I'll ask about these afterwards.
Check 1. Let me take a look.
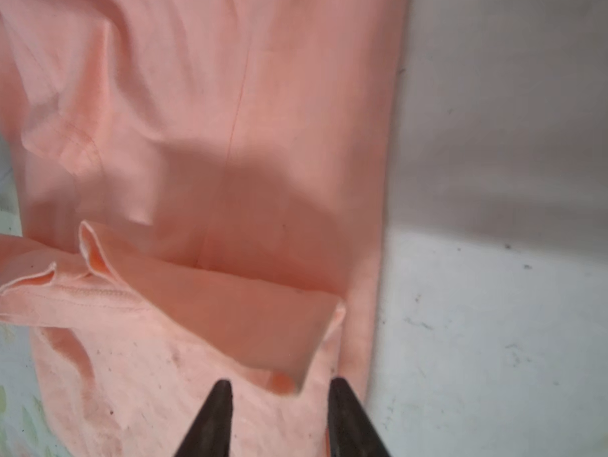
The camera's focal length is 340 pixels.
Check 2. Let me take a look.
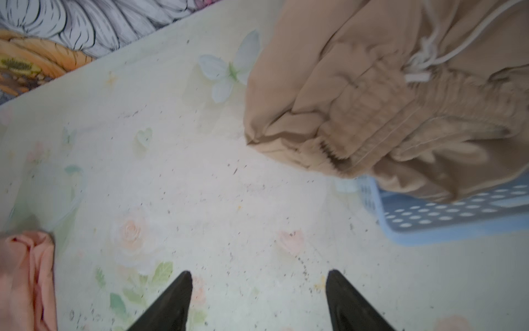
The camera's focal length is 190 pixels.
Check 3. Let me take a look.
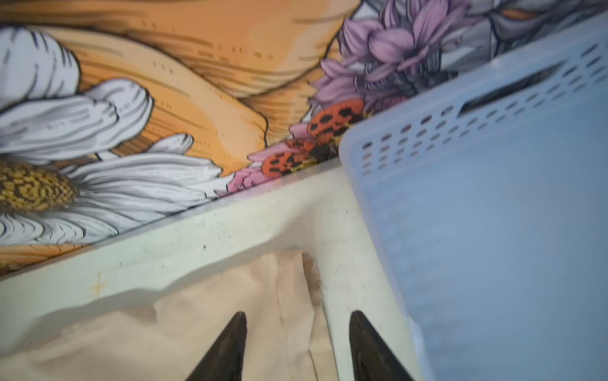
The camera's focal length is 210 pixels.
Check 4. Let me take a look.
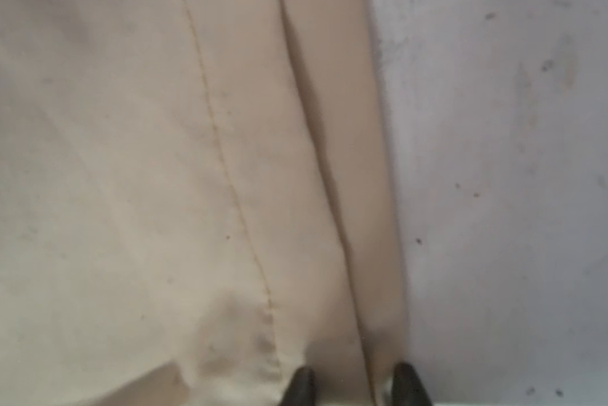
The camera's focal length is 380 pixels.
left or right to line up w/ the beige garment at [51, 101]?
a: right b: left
b
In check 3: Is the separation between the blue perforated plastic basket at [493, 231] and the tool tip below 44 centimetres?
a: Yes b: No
a
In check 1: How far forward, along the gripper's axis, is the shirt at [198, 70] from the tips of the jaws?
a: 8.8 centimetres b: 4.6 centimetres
a
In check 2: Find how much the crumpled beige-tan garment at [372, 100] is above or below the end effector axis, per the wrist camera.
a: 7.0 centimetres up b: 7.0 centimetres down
a
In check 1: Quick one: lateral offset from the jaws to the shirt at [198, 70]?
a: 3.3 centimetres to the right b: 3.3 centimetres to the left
b
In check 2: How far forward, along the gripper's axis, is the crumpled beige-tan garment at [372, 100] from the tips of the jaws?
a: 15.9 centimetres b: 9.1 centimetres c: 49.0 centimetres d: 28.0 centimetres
b
